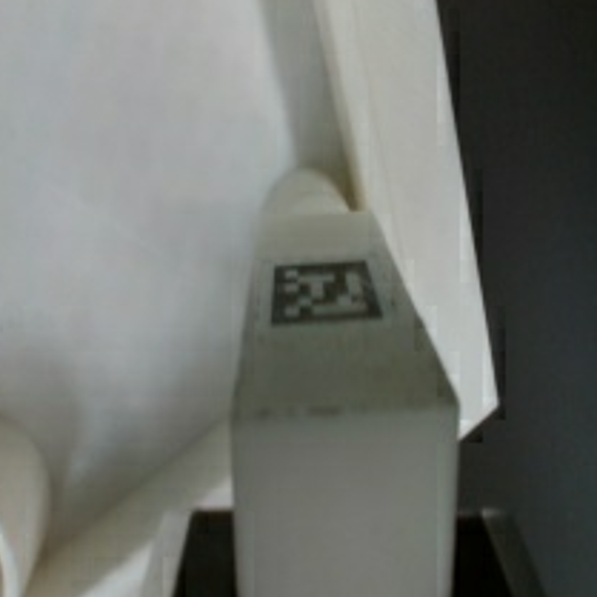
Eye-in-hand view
Say the depth of pixel x=412, y=238. Use cm. Number only. 12.9
What is the distance between the camera and pixel x=187, y=381 in cm? Number only. 15.7
How much distance separates the camera from pixel x=38, y=189 in cm? Number only. 14.1
quick check: pixel x=509, y=478 or pixel x=201, y=52 closer to cam? pixel x=201, y=52
